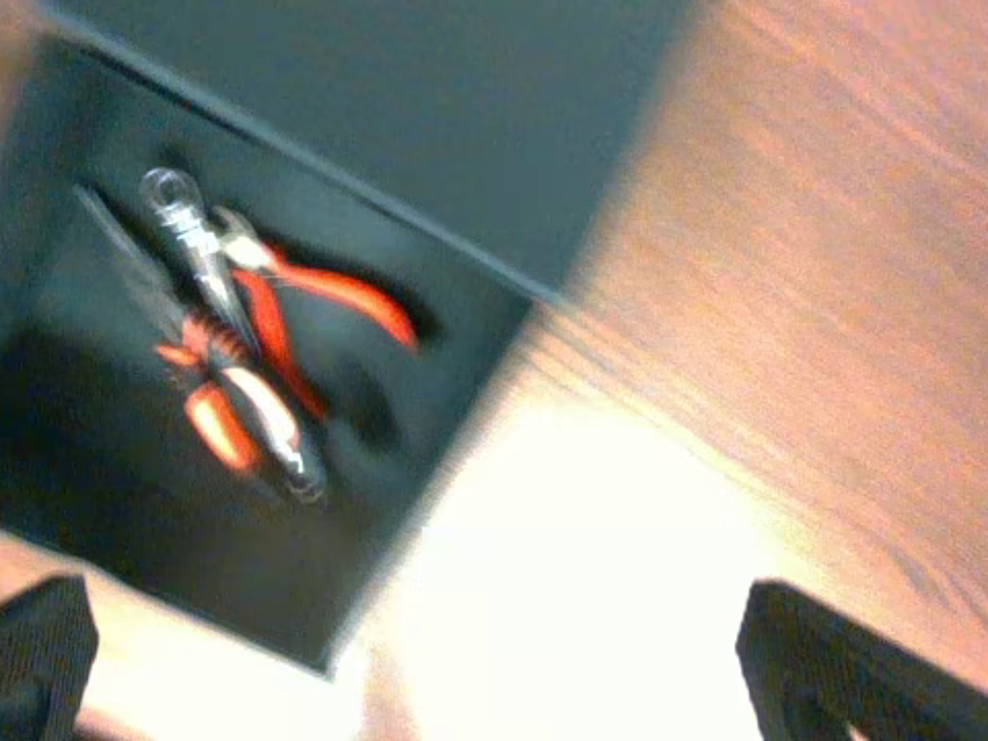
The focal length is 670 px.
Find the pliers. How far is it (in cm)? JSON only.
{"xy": [237, 404], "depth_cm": 32.5}
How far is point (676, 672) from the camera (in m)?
0.379
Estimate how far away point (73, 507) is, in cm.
29.3
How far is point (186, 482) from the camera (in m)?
0.340
